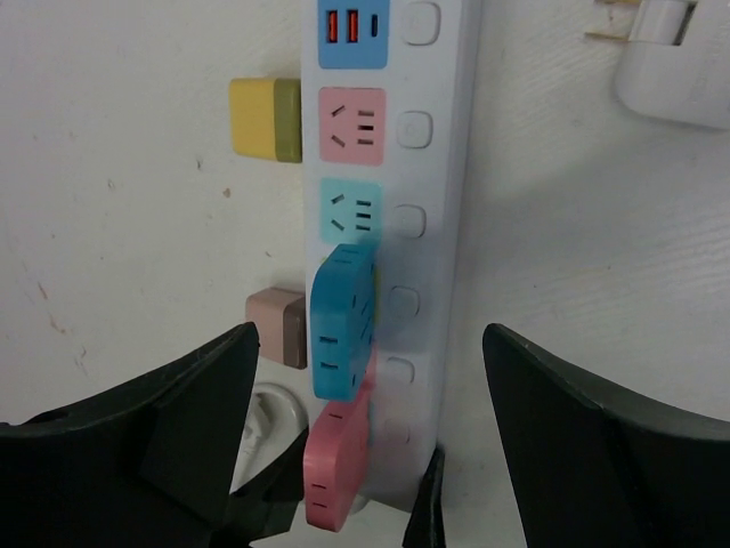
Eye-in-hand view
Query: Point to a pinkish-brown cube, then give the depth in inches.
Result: (276, 325), 11.0 inches
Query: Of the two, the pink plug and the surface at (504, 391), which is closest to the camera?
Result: the surface at (504, 391)
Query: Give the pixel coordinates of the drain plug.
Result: not in frame
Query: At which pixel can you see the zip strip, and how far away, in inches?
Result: not found
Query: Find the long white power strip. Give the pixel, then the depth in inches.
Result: (447, 171), 7.9 inches
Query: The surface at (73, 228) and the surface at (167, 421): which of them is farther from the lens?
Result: the surface at (73, 228)
